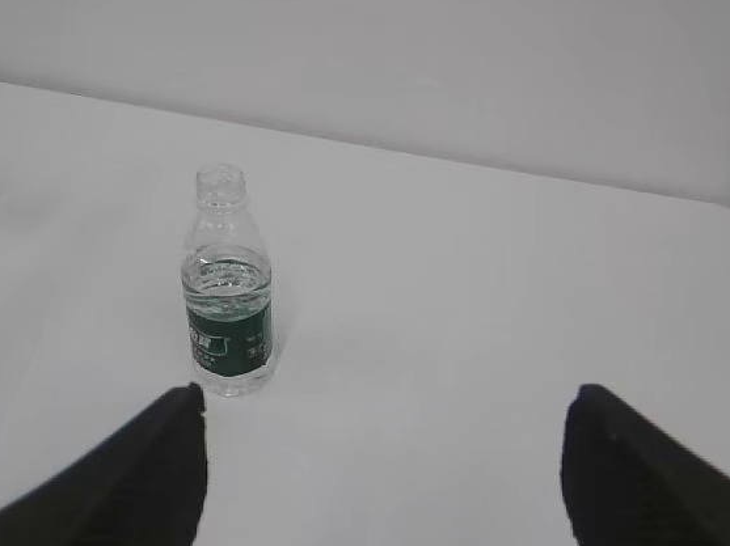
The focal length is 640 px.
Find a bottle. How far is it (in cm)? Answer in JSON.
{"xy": [226, 270], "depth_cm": 41.6}
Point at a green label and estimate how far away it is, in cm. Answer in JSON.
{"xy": [230, 348], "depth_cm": 44.3}
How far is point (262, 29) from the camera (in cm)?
73.8
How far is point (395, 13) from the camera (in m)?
0.699
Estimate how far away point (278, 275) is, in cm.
58.7
